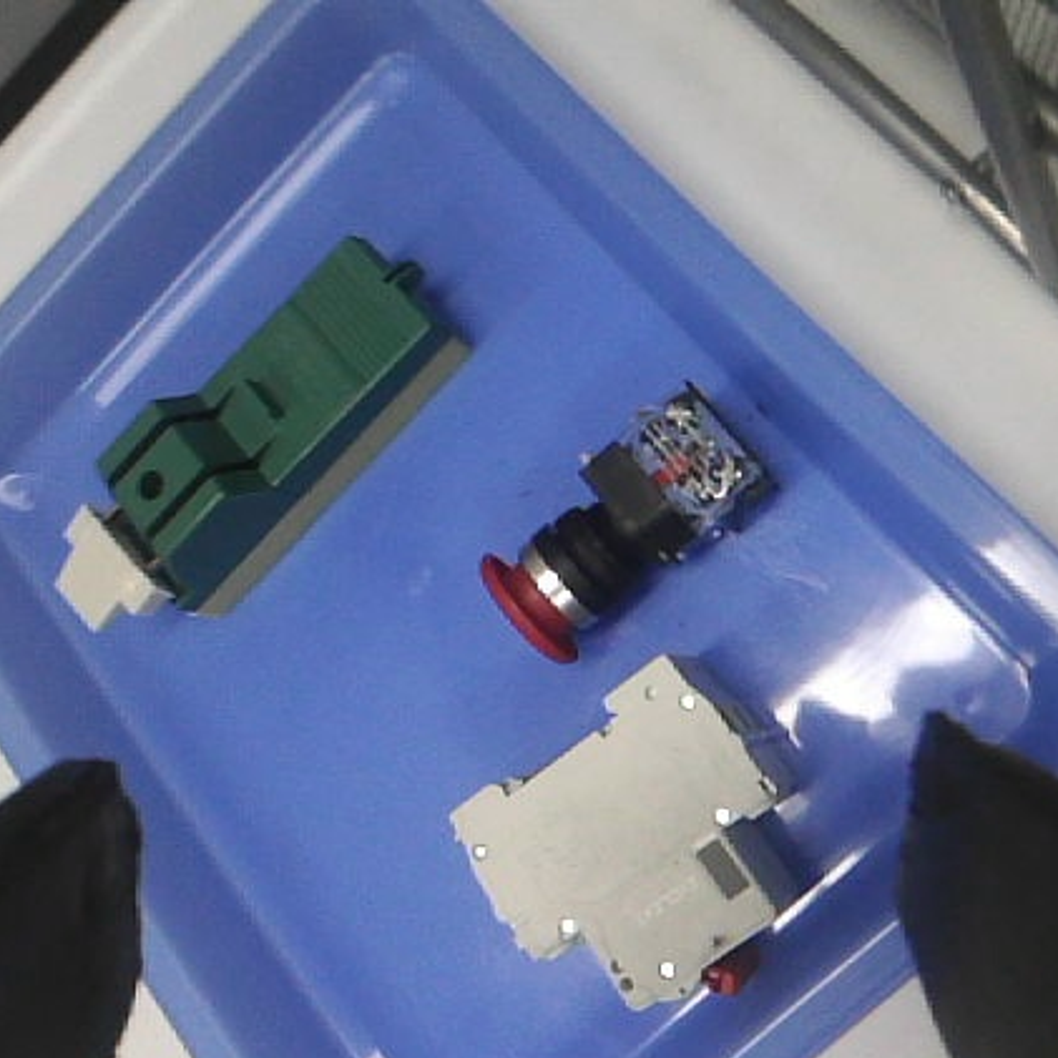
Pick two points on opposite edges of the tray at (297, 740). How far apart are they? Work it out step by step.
Physical size ≈ 32.8 cm
Edge pixels: (36, 272), (837, 1031)
Size in pixels = √((837 - 36)² + (1031 - 272)²) = 1103 px
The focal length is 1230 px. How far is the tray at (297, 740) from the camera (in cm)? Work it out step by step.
Distance from the camera = focal length · physical size / size in pixels = 1230 · 32.8 / 1103 = 36.6 cm
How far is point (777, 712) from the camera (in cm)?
32.9
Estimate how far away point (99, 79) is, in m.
0.447
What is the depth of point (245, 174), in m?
0.406
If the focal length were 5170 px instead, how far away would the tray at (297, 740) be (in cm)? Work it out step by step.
Distance from the camera = focal length · physical size / size in pixels = 5170 · 32.8 / 1103 = 153.7 cm
